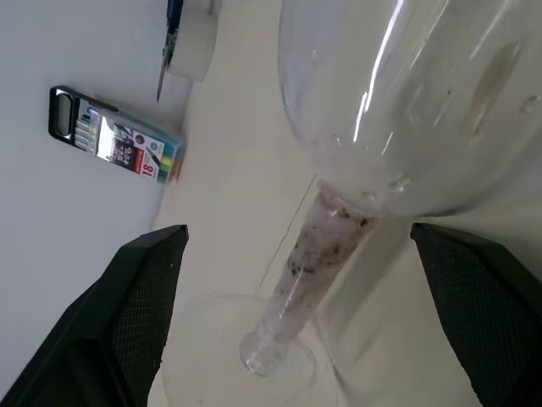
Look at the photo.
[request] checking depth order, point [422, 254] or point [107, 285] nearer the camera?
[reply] point [107, 285]
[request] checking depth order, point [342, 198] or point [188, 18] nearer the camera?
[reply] point [342, 198]
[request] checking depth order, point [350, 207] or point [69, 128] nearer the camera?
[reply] point [350, 207]
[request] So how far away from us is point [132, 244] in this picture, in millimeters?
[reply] around 78mm
